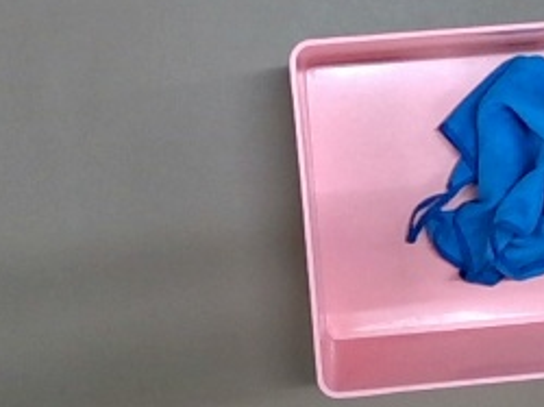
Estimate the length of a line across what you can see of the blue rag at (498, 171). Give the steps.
Real size ≈ 17.0 cm
Endpoints: (479, 281), (518, 58)
Size in pixels = √((518 − 479)² + (281 − 58)²) = 226 px
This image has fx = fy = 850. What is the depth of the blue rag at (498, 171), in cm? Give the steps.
Distance from the camera = focal length × real size ÷ size in pixels = 850 × 17.0 ÷ 226 = 63.9 cm
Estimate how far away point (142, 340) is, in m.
0.665
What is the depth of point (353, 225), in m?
0.657
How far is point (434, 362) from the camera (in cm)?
61.2
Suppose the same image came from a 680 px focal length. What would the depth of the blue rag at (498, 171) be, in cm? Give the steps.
Distance from the camera = focal length × real size ÷ size in pixels = 680 × 17.0 ÷ 226 = 51.2 cm
